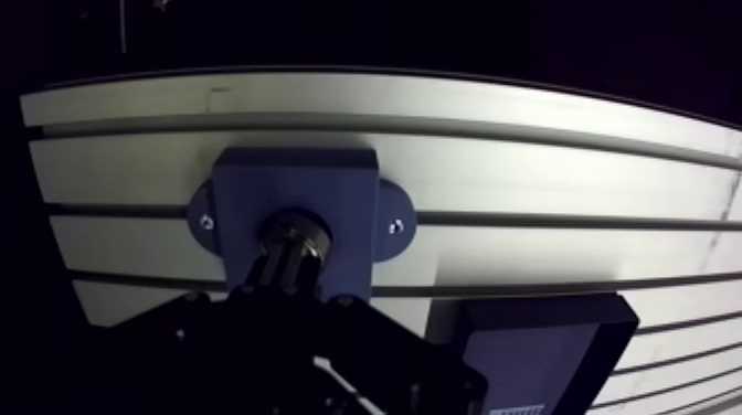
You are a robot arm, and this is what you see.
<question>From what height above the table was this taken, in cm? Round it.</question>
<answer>20</answer>
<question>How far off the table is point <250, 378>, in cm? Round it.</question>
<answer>13</answer>
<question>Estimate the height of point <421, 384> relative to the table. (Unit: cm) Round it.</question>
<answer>13</answer>
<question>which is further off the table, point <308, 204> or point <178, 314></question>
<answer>point <178, 314></answer>
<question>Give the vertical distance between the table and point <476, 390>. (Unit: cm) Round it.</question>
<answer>14</answer>
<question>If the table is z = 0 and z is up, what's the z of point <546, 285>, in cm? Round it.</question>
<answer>0</answer>
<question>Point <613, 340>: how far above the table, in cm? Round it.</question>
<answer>2</answer>
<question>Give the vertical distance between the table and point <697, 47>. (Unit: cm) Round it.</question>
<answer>0</answer>
